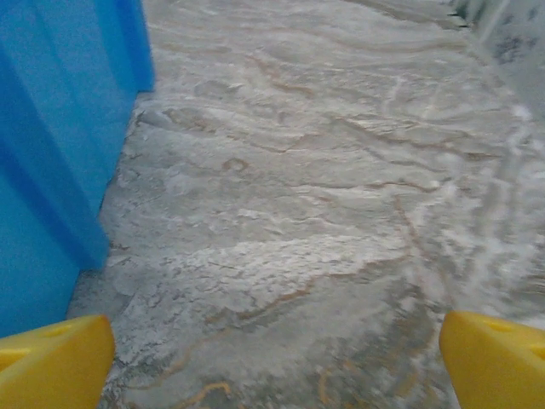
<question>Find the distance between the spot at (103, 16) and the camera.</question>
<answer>About 163 mm.</answer>
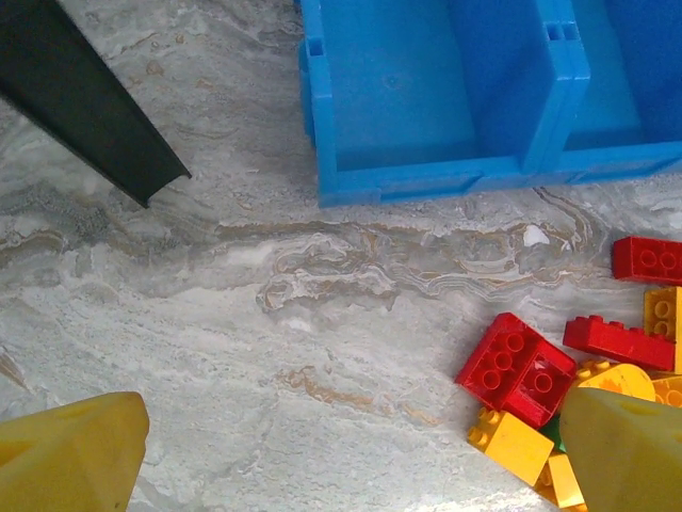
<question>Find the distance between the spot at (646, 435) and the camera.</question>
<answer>About 67 mm.</answer>
